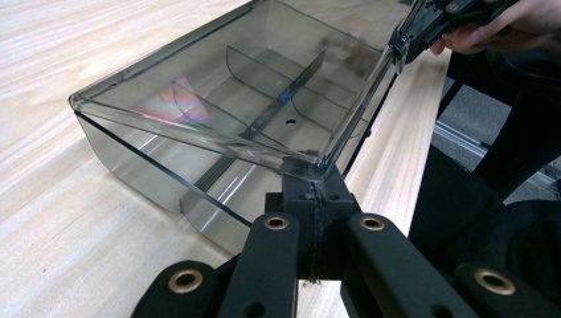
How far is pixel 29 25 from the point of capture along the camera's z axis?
227 mm

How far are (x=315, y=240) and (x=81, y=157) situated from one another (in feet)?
0.52

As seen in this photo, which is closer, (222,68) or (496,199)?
(222,68)

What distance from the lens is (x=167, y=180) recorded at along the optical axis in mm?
115

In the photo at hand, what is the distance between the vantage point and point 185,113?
20.3 centimetres

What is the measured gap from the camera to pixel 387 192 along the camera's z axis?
0.657ft

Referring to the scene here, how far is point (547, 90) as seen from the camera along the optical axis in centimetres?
31.6

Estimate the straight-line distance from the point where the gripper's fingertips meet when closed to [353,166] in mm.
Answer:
105

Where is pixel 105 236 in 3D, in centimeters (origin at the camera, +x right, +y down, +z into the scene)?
(-8.9, 3.9, 14.5)

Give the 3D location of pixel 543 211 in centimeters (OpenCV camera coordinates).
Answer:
(27.4, 5.4, 29.8)

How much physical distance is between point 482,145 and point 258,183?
1533mm

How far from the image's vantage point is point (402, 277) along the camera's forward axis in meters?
0.05

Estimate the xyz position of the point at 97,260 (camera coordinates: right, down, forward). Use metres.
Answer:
(-0.089, 0.049, 0.138)

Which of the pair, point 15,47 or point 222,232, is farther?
point 15,47

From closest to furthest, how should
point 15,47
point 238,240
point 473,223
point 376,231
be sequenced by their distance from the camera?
point 376,231 < point 238,240 < point 15,47 < point 473,223

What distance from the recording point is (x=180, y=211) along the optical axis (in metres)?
0.14

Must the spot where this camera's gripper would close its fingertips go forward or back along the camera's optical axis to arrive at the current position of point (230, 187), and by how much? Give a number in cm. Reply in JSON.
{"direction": "forward", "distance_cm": 6.6}

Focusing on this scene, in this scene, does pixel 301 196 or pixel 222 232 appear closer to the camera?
pixel 301 196

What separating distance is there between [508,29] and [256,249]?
1.016 feet

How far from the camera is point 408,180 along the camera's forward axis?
21.1 cm

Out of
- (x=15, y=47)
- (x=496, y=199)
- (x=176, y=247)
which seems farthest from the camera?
(x=496, y=199)

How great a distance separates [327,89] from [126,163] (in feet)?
0.58

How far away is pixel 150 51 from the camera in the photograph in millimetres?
239

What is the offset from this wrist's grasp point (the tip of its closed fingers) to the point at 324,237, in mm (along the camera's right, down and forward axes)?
(3, 14, -35)

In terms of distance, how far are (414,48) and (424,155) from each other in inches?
3.28

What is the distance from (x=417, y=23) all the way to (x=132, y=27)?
0.773ft

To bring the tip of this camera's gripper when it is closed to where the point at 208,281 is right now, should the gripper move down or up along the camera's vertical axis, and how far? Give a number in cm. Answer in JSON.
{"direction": "down", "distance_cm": 1.7}
